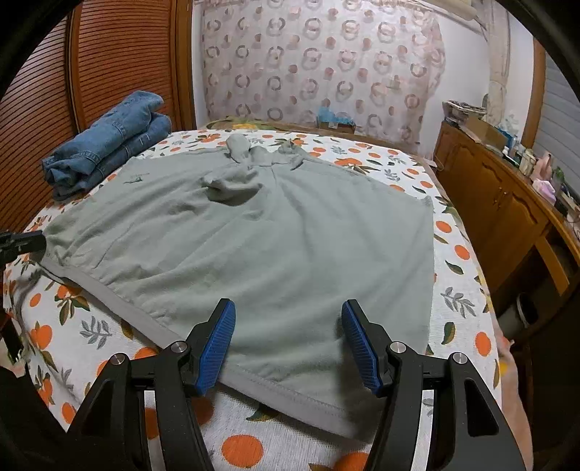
When you look at this photo, can you tell me which of the two, the spot at pixel (126, 231) or the spot at pixel (100, 183), is positioned farther away from the camera that took it?
spot at pixel (100, 183)
Range to the spot at pixel (356, 231), in inches? Leave out the unit.
7.4
What is the distance between the spot at pixel (272, 262) and the spot at pixel (126, 231), measured point to point, in inches? Leave out the unit.
5.8
